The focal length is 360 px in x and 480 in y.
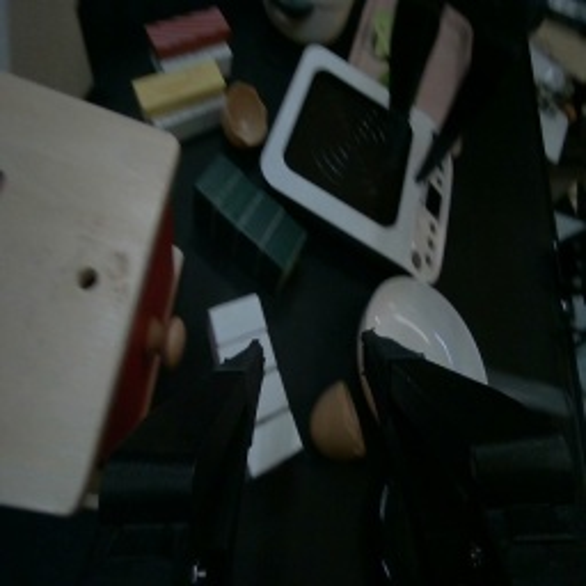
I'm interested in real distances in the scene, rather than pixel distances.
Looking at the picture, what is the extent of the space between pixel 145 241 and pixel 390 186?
24.0cm

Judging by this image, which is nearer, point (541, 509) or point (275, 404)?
point (541, 509)

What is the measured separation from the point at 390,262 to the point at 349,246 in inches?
1.52

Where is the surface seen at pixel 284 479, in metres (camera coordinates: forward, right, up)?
(0.267, -0.007, -0.103)

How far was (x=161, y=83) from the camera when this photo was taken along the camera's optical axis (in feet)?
0.997

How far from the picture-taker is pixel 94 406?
0.492 feet

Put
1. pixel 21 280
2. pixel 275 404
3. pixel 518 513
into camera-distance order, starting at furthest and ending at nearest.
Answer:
pixel 275 404
pixel 21 280
pixel 518 513

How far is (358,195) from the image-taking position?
0.327 meters

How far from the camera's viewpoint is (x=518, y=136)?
47.3 cm

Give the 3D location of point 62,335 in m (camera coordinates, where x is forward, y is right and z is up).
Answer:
(0.154, -0.100, -0.013)

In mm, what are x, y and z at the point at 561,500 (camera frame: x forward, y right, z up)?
(69, 52, -30)

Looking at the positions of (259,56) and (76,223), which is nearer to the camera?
(76,223)

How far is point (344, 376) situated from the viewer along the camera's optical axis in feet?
0.982

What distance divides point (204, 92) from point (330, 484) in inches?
10.60

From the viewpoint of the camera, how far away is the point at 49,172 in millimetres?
172

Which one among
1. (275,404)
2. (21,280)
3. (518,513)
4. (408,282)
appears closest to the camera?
(518,513)

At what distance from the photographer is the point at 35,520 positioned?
0.220 meters

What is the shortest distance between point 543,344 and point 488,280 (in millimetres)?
76

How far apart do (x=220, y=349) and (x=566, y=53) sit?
1120mm

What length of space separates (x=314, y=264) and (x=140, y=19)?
0.854ft

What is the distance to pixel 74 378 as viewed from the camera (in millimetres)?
150

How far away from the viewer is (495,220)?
1.347 feet

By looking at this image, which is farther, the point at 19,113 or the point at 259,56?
the point at 259,56
